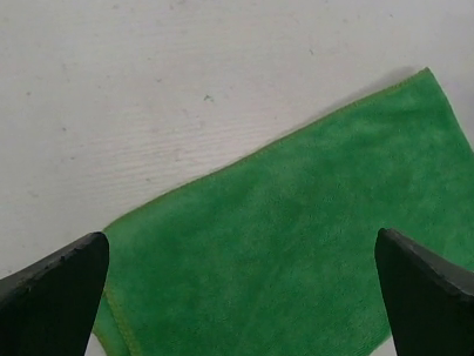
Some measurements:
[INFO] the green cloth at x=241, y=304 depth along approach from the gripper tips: 0.039 m
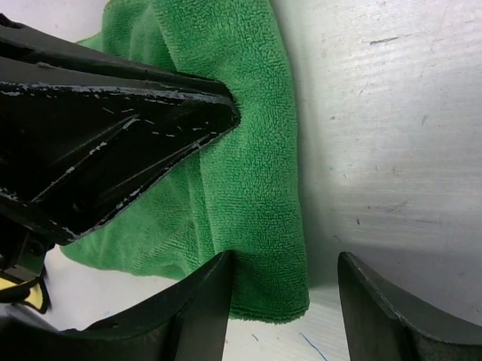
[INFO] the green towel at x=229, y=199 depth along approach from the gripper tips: 0.015 m
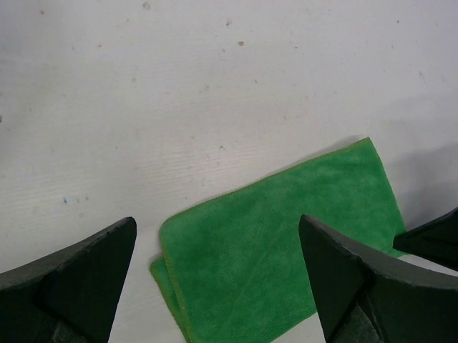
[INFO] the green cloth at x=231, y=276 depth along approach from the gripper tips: 0.028 m
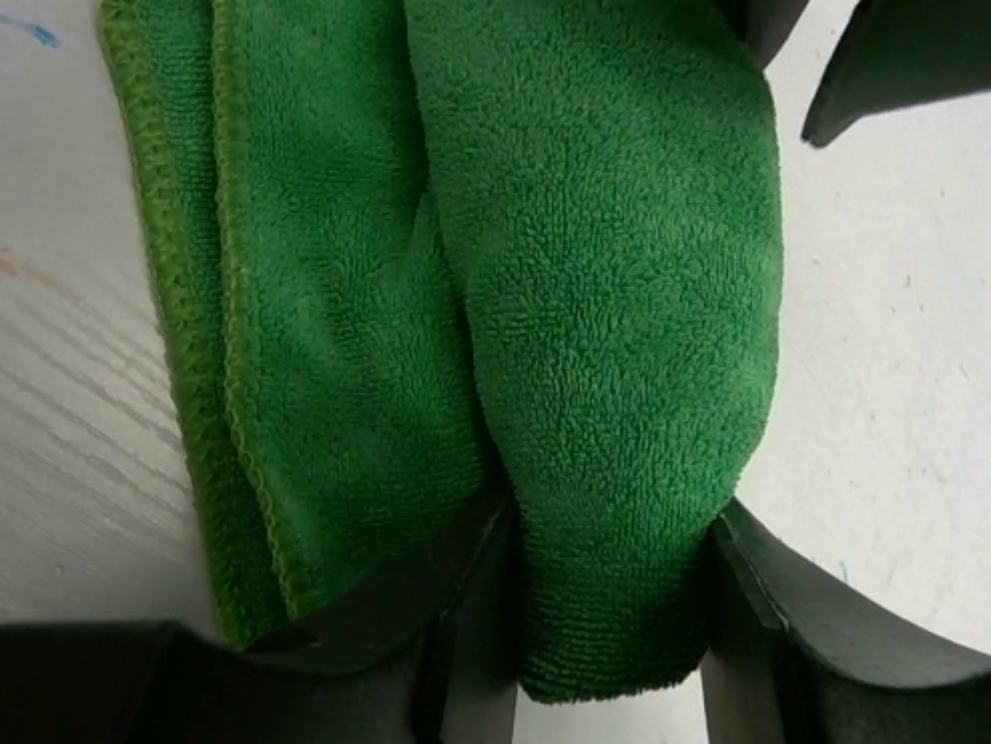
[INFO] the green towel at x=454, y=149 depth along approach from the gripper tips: 0.033 m
